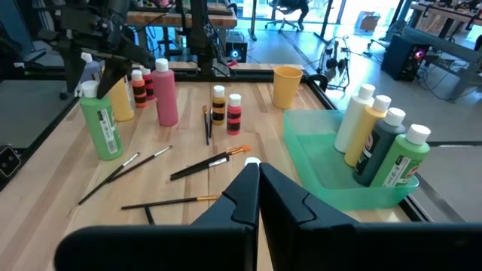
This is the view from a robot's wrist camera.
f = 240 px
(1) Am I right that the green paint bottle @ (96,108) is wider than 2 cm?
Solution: Yep.
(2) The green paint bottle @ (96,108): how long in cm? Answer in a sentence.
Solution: In the real world, the longest dimension of the green paint bottle @ (96,108) is about 16.3 cm.
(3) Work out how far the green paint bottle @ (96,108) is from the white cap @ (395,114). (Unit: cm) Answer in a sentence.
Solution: The distance of the green paint bottle @ (96,108) from the white cap @ (395,114) is about 52.4 cm.
